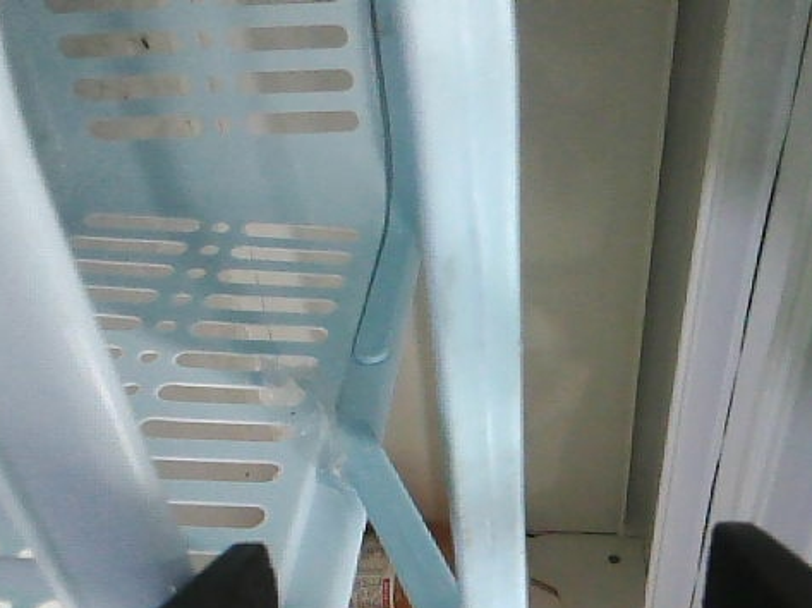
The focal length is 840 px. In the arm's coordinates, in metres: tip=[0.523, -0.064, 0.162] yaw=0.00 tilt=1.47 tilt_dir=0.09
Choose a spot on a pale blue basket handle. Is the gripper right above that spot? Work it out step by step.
Pale blue basket handle: at (43, 407)
Going straight down, the gripper lands at: (149, 571)
Offset right in the image ≈ -0.012 m
Offset up in the image ≈ 0.029 m
Image right, in the arm's axes = (cos(yaw), sin(yaw)) = (cos(0.00), sin(0.00)) = (1.000, 0.000)
Image up, in the arm's axes = (-sin(yaw), cos(yaw)) = (0.000, 1.000)
Move = offset right · image right + offset up · image up = -0.012 · (1.000, 0.000) + 0.029 · (0.000, 1.000) = (-0.012, 0.029) m
New position = tip + move = (0.523, -0.064) + (-0.012, 0.029) = (0.511, -0.035) m
Distance to move = √((-0.012)² + 0.029²) = 0.031 m
Lined up (within 0.02 m)? 0.031 ≥ 0.02, so no
